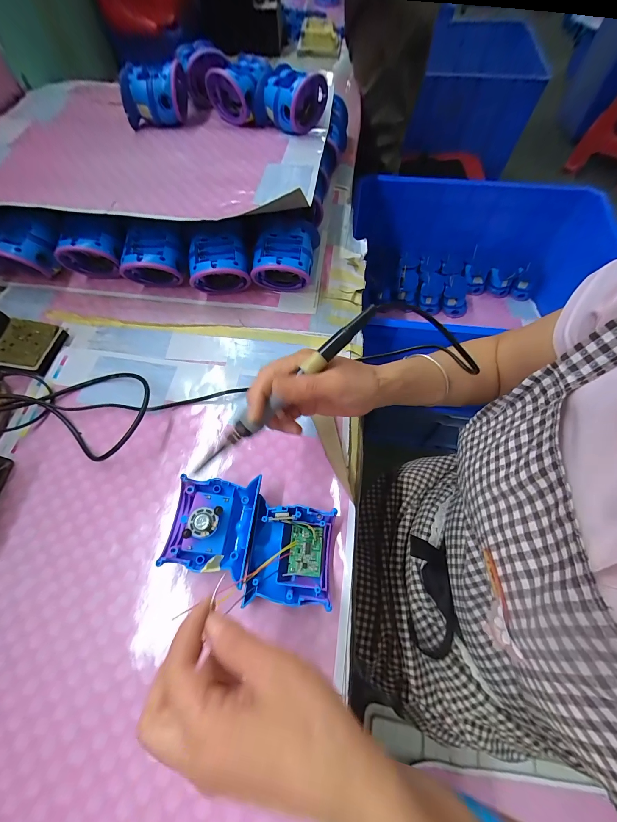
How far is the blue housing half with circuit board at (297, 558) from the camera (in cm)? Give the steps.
Opposite edges: (288, 505), (289, 606)
Real size ≈ 9.5 cm
Apparent size = √((289 - 288)² + (606 - 505)²) = 101 px
Focal length ≈ 300 px
Depth = focal length · real size / apparent size = 300 · 9.5 / 101 = 28.2 cm
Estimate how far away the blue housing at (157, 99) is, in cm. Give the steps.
Opposite edges: (174, 59), (174, 127)
Real size ≈ 10.7 cm
Apparent size = 127 - 59 = 68 px
Depth = focal length · real size / apparent size = 300 · 10.7 / 68 = 47.2 cm
